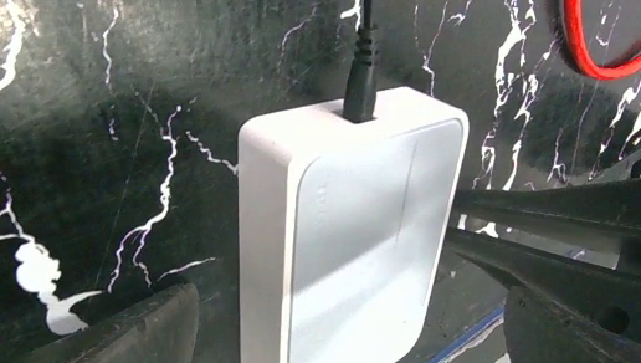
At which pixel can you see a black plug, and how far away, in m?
(358, 91), 0.140 m

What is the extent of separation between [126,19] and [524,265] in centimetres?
13.3

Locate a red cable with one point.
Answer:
(574, 1)

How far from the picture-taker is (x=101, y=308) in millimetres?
135

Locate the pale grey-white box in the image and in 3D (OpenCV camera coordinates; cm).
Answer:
(348, 251), at (0.8, 2.0, 15.1)

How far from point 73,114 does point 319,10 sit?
0.06m

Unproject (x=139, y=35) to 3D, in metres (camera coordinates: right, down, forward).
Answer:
(-0.036, -0.029, 0.114)

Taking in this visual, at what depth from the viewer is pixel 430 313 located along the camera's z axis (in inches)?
10.31

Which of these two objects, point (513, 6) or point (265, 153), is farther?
point (513, 6)

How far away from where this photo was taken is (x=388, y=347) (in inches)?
7.47

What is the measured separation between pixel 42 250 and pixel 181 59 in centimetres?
5.1

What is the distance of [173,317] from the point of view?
0.13 metres

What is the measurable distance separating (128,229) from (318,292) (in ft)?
0.17

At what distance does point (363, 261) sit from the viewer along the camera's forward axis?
0.16 meters

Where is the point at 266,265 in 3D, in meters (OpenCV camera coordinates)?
(-0.014, 0.023, 0.144)

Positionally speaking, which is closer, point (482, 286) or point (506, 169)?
point (506, 169)

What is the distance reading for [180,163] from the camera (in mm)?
132

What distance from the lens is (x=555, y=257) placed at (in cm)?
16.3

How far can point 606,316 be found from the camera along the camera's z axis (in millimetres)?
145

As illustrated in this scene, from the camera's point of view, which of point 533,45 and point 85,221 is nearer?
point 85,221
